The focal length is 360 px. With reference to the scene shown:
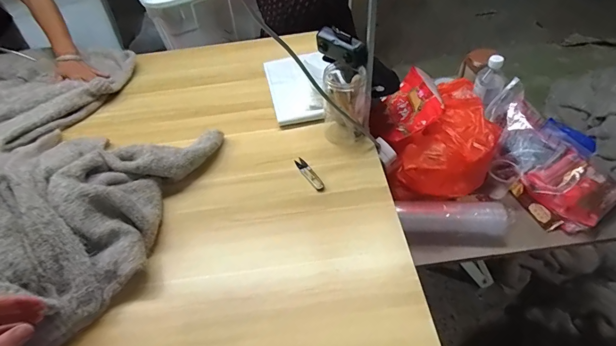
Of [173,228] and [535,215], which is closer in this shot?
[173,228]

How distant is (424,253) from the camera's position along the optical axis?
30.28 inches

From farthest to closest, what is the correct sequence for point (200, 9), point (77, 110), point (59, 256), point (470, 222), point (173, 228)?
point (200, 9)
point (77, 110)
point (470, 222)
point (173, 228)
point (59, 256)

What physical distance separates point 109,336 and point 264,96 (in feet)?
1.959

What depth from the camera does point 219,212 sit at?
26.23 inches

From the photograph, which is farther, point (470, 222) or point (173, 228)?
point (470, 222)

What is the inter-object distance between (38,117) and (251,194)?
57.6cm

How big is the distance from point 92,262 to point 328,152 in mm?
461

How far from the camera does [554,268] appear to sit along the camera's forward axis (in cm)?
118.5

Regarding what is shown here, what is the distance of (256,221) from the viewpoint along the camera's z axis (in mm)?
649

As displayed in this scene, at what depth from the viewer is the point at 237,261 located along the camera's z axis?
0.596m

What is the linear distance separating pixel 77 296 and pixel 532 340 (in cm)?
115.6

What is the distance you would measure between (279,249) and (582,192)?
0.642m

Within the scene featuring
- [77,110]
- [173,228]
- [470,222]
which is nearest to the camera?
[173,228]

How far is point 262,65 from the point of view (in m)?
0.987

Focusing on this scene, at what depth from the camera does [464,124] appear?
0.792 metres

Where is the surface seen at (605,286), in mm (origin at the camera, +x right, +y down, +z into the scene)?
(854, 327, 1036)

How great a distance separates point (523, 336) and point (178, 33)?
155.4cm

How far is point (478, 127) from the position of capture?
2.539 ft

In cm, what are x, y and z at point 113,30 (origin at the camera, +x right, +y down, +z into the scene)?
(-98.5, -72.0, 182.8)

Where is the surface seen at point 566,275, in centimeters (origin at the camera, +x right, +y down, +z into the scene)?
(83.5, 33.0, 116.9)

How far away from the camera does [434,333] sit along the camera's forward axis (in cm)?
48.4

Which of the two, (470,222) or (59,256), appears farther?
(470,222)
